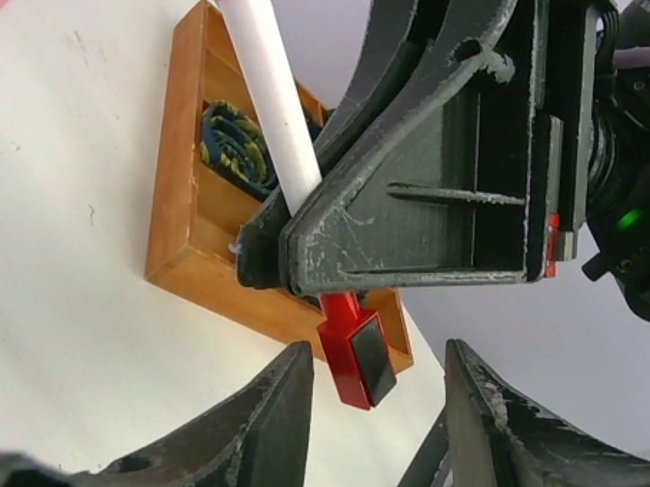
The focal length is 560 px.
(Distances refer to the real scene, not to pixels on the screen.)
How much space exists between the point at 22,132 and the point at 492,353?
0.587 metres

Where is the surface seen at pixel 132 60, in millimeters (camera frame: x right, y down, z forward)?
(-172, -164, 532)

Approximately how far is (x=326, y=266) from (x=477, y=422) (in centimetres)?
4.7

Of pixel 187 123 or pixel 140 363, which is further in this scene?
pixel 187 123

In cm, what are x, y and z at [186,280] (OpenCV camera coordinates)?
(-9.6, 2.7, 40.2)

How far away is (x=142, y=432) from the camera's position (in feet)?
1.085

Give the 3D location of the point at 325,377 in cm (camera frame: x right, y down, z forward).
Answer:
(0.0, 12.0, 49.3)

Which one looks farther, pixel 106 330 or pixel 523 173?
pixel 106 330

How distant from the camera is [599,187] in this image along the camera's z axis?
0.711 feet

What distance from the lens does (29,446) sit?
0.281m

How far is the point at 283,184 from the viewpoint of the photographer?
12.3 centimetres

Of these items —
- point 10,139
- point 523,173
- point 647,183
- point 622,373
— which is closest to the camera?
point 523,173

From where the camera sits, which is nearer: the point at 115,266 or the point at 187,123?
the point at 115,266

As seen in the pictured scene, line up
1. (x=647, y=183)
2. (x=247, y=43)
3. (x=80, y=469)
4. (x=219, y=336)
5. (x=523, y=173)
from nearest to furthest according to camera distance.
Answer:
(x=247, y=43) < (x=523, y=173) < (x=647, y=183) < (x=80, y=469) < (x=219, y=336)

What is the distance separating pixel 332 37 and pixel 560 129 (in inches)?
25.47

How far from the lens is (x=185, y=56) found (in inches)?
21.98

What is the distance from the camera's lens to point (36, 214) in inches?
14.26

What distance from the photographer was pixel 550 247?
0.161 metres

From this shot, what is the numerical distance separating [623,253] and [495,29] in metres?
0.138

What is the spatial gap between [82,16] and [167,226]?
0.229m

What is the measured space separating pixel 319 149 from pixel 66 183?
11.96 inches

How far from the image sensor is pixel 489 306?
72.2cm

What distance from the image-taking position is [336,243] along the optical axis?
12.2 cm
